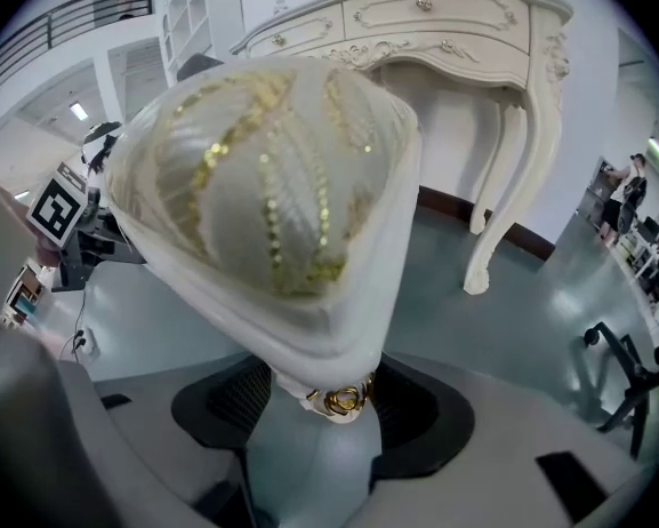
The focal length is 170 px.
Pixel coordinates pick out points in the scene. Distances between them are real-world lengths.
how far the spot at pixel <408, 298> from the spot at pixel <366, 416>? 32.2 cm
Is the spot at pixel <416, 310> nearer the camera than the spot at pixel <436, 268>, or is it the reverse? the spot at pixel <416, 310>
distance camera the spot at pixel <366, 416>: 27.4 cm
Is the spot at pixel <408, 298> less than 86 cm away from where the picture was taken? yes
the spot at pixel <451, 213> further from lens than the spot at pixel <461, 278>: yes
